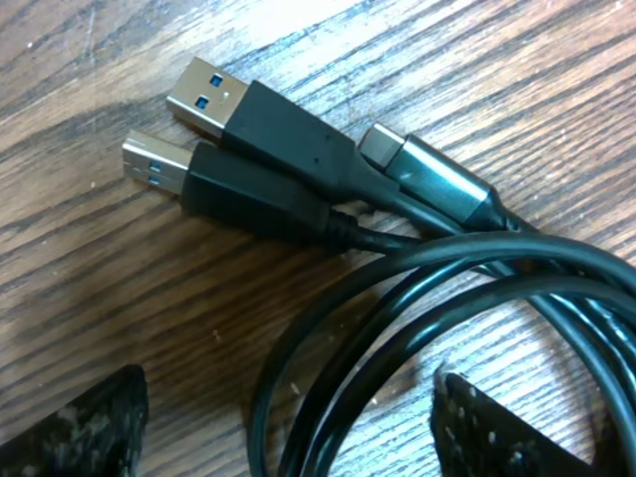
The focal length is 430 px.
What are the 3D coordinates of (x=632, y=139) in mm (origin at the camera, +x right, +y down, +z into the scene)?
(73, -23, 103)

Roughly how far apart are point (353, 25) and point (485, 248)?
2.13 inches

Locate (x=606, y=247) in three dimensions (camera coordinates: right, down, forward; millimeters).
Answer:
(69, 2, 106)

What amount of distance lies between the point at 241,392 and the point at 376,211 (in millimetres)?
54

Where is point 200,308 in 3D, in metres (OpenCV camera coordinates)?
(-0.027, 0.016, 0.098)

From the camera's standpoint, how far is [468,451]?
80mm

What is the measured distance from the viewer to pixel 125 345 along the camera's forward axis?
9.8 centimetres

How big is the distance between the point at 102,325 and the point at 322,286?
0.052m

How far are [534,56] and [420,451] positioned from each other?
97 mm

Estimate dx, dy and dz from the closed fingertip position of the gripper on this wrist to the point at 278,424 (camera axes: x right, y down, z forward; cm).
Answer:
(-0.4, 1.1, 0.9)

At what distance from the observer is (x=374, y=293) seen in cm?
10.1

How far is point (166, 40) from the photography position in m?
0.089

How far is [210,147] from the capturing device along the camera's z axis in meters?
0.081

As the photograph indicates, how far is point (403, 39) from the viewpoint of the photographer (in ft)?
0.308

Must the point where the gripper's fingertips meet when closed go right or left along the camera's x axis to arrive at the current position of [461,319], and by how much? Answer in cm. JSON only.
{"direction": "right", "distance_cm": 3.4}

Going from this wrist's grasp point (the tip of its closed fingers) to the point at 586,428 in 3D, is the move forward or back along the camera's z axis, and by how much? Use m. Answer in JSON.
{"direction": "forward", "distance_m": 0.018}

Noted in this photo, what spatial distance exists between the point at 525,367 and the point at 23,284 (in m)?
0.121

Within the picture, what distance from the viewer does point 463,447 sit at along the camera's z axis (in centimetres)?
8.1

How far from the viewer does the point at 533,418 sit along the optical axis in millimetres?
111

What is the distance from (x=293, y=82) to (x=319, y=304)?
48 millimetres

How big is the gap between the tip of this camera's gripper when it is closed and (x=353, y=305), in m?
0.024

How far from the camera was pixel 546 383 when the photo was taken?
0.360 ft
